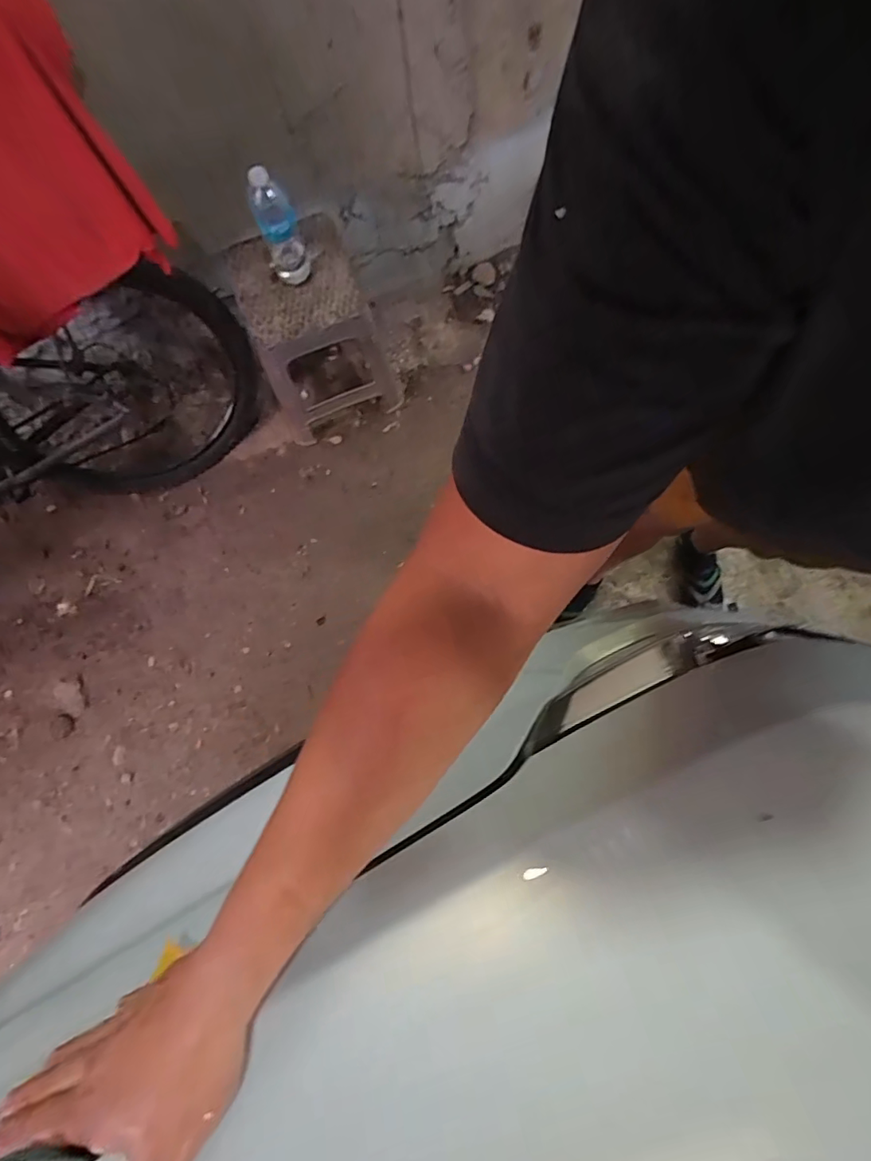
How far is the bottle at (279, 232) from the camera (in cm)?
102.8
